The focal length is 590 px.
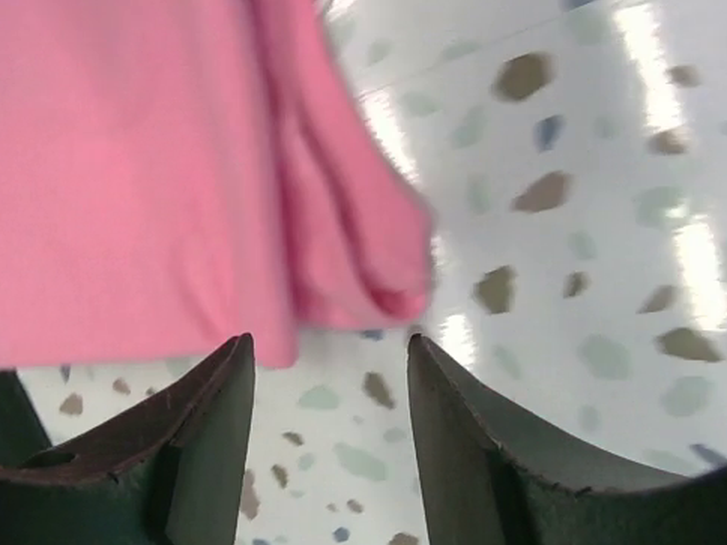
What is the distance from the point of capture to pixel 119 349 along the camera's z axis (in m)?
0.256

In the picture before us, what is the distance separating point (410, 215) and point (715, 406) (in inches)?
5.08

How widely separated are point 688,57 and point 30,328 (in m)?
0.278

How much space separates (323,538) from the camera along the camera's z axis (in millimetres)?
294

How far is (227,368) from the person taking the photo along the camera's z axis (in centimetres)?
11.7

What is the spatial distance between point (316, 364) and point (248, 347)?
0.128m

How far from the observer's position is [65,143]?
0.772 ft

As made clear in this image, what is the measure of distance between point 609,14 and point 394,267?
109mm

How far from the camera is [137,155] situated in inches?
9.05

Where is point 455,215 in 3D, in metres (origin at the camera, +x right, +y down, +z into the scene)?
(0.034, -0.021, 0.224)

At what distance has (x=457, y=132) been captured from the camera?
0.215 metres

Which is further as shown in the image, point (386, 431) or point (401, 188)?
point (386, 431)

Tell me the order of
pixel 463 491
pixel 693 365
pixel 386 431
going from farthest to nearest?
1. pixel 386 431
2. pixel 693 365
3. pixel 463 491

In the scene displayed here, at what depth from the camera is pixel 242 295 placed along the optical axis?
0.752 ft

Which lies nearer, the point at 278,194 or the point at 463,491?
the point at 463,491

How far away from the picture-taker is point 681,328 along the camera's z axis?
211 mm

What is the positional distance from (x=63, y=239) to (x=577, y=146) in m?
0.207

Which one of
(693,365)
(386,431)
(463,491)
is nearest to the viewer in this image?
(463,491)

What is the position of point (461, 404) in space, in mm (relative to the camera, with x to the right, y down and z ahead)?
(16, 22, 98)

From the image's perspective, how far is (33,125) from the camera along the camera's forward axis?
9.28 inches

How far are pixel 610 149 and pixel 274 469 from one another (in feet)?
0.685

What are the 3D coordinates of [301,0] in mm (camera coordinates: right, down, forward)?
(-23, -99, 214)

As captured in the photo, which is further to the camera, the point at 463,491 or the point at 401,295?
the point at 401,295
